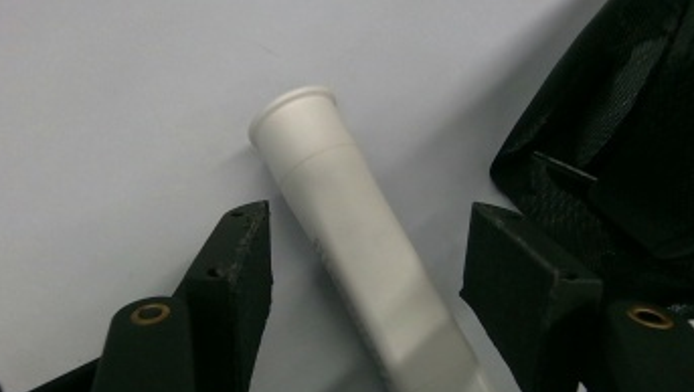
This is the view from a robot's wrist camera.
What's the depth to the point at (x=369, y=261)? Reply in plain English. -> The z-distance from the camera to the point at (x=369, y=261) is 10.3cm.
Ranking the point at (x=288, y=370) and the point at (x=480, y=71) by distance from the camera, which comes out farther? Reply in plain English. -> Of the pair the point at (x=288, y=370) and the point at (x=480, y=71), the one farther out is the point at (x=480, y=71).
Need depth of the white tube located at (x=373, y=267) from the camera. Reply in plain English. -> The z-distance from the camera to the white tube located at (x=373, y=267) is 10.2cm.
